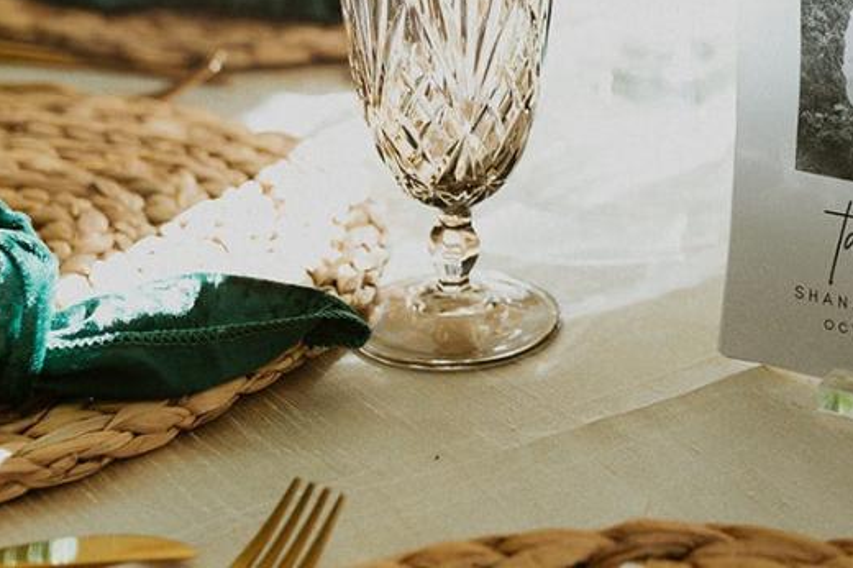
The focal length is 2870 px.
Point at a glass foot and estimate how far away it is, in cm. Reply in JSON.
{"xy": [460, 324], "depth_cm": 97.7}
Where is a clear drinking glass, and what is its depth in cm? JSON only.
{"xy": [448, 30], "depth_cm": 96.1}
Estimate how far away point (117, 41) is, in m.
1.253
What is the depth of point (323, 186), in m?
1.052
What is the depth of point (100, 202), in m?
1.039
